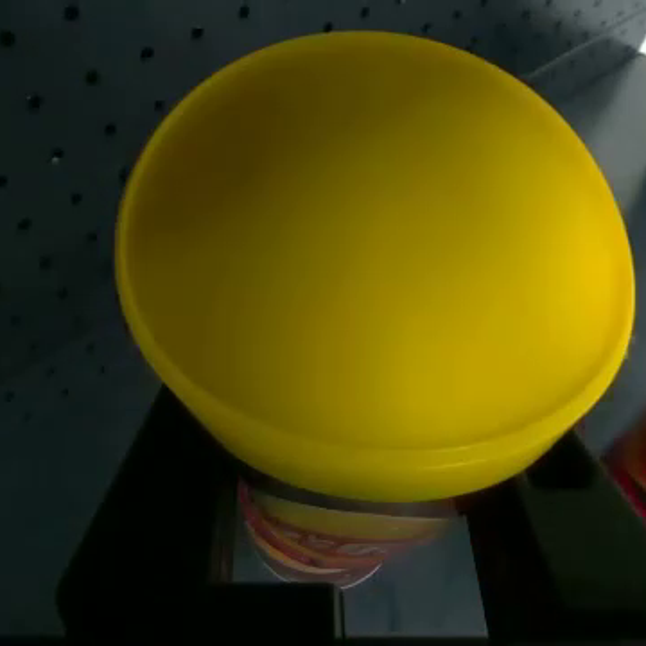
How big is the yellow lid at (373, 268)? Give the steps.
True span ≈ 6.6 cm
Endpoints: (246, 56), (501, 481)
Apparent span = √((501 - 246)² + (481 - 56)²) = 496 px
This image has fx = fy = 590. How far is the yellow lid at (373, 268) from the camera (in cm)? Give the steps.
Distance = focal length · true span / apparent span = 590 · 6.6 / 496 = 7.9 cm
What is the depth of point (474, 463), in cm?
6.3
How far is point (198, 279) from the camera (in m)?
0.07
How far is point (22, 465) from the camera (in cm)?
34.2
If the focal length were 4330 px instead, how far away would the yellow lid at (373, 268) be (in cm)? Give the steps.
Distance = focal length · true span / apparent span = 4330 · 6.6 / 496 = 57.6 cm
